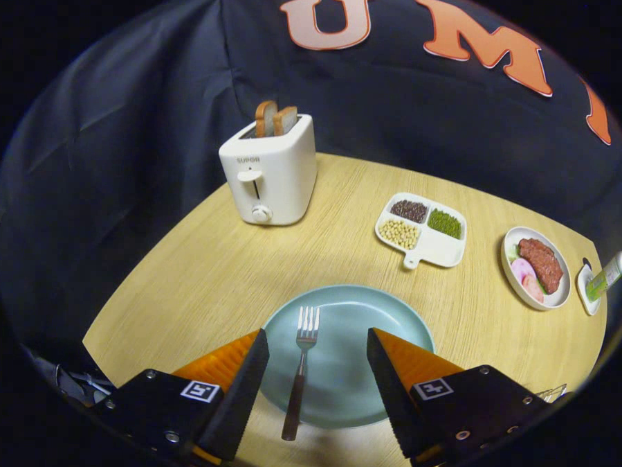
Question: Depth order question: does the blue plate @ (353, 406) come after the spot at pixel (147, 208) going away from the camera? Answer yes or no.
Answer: no

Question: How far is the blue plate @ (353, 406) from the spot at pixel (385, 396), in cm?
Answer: 15.4 cm

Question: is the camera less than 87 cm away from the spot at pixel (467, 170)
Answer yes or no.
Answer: yes

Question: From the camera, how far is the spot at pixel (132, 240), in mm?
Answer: 708 mm

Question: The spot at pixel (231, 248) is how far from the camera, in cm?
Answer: 38.3 cm

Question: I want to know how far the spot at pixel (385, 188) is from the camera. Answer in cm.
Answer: 48.9 cm

